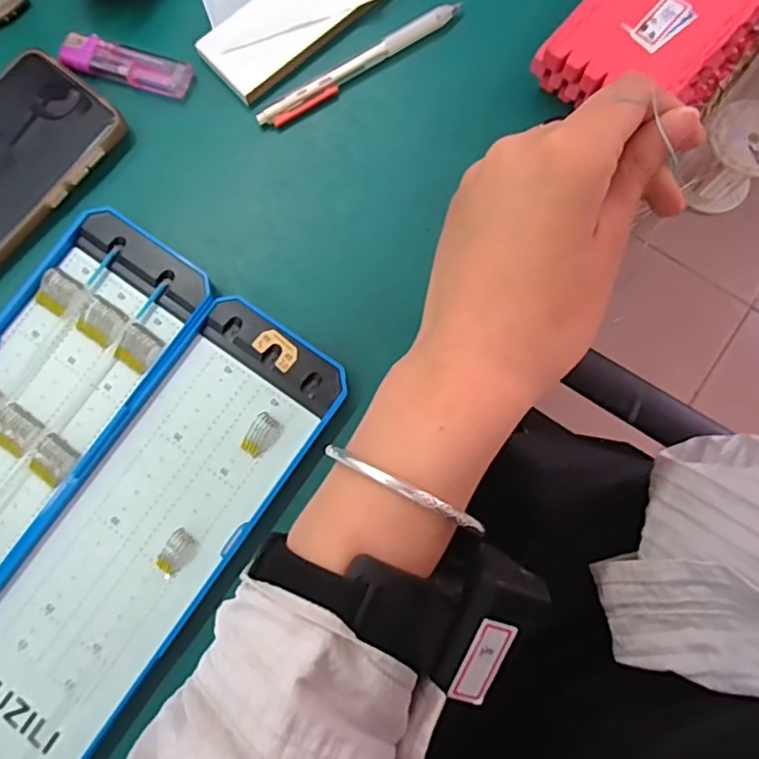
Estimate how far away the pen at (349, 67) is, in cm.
35.8
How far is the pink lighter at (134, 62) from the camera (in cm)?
36.6
